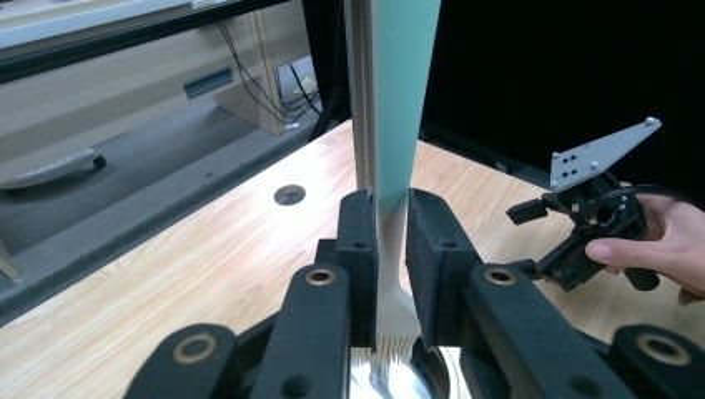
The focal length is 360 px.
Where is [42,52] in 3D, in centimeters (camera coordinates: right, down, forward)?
(-70.0, -33.3, 80.8)

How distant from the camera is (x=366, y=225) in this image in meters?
0.086

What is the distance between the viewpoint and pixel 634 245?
11.49 inches

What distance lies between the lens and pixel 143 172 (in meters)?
1.693

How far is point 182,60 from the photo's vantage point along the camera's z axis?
53.28 inches

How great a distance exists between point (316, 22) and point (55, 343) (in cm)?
138.6

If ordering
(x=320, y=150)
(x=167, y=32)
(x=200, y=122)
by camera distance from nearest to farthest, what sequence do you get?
(x=320, y=150) < (x=167, y=32) < (x=200, y=122)

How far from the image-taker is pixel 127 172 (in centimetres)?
169.9

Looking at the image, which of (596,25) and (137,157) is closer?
(596,25)

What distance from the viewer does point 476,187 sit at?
54.8cm

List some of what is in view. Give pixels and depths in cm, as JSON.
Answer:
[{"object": "hanging teal fork", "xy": [396, 167], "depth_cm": 9.6}]

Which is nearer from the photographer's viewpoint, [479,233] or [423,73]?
[423,73]

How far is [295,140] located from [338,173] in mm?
1300

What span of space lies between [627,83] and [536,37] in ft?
0.742

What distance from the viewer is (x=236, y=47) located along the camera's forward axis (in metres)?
1.484

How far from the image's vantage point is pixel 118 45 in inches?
36.32

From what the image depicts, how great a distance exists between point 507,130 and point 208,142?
56.79 inches

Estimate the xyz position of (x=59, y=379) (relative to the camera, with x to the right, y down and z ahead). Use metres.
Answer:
(-0.297, 0.182, 0.363)
